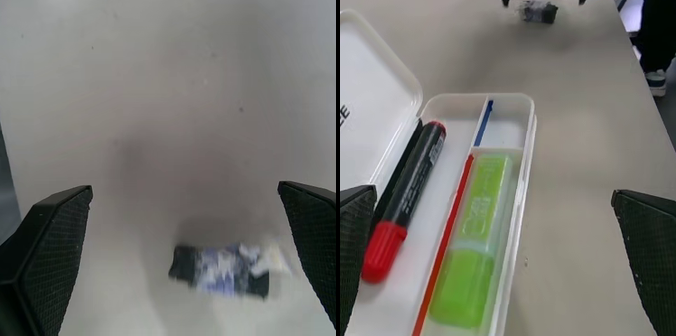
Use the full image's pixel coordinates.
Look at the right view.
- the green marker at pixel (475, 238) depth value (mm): 197
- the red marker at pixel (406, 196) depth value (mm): 226
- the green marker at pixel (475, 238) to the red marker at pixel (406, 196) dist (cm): 6
